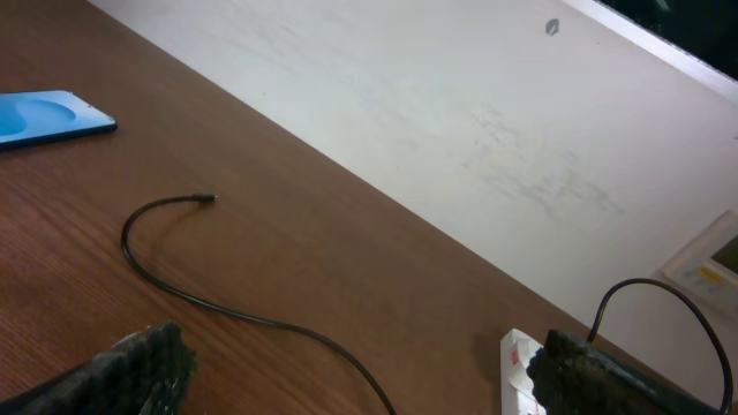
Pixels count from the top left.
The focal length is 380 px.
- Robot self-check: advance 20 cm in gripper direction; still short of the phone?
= yep
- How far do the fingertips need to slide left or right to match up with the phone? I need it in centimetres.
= left: 31.4
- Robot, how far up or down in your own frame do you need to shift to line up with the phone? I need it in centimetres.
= up: 0.1
